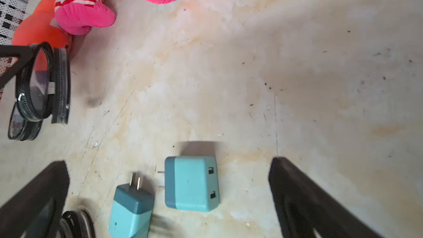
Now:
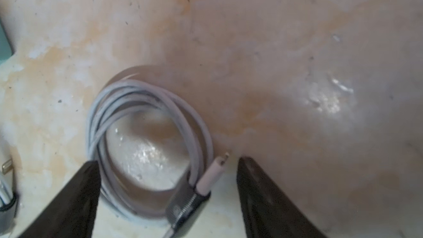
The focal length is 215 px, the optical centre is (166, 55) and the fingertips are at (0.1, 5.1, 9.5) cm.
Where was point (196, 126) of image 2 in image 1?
out of view
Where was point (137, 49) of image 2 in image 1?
out of view
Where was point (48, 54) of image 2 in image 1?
[247, 223]
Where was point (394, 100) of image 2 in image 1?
out of view
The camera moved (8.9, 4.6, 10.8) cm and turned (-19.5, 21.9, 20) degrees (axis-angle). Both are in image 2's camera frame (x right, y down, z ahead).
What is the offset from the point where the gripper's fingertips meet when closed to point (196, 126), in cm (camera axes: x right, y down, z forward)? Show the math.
Match in image 1: out of view, so can't triangulate
Depth ≈ 10.3 cm
Right of the camera ≈ 1.5 cm
Down from the camera ≈ 3.2 cm
Offset = (right, down, depth) − fingertips = (1.5, 3.2, 10.3) − (0.1, 5.1, 9.5) = (1.4, -1.9, 0.8) cm
Would closing now pinch that exact spot? no
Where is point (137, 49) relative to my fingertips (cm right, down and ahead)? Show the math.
Match in image 1: out of view, so can't triangulate
Depth ≈ 11.0 cm
Right of the camera = (x − centre x) × depth ÷ focal length = (137 − 166) × 11.0 ÷ 215 = -1.5 cm
Down from the camera = (y − centre y) × depth ÷ focal length = (49 − 55) × 11.0 ÷ 215 = -0.3 cm
Offset = (right, down, depth) − fingertips = (-1.5, -0.3, 11.0) − (0.1, 5.1, 9.5) = (-1.6, -5.4, 1.5) cm
Would closing now pinch that exact spot? no
